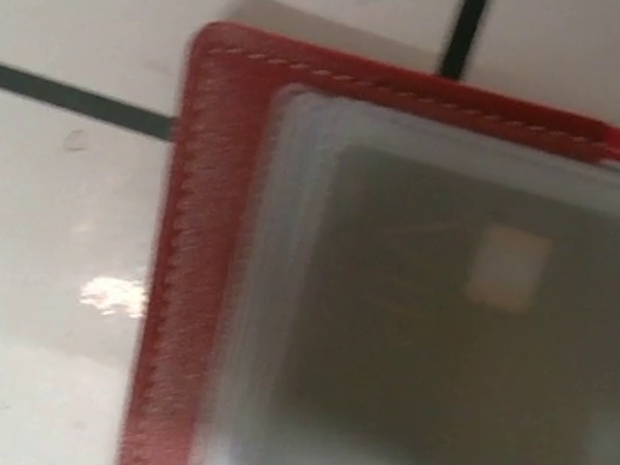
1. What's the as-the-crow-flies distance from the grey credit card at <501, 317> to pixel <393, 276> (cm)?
1.6 centimeters
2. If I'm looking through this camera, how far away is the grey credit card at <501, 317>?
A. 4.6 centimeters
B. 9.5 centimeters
B.
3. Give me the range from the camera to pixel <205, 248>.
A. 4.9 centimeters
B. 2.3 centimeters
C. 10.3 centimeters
C.
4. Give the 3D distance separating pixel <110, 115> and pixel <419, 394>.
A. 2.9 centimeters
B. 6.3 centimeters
B.
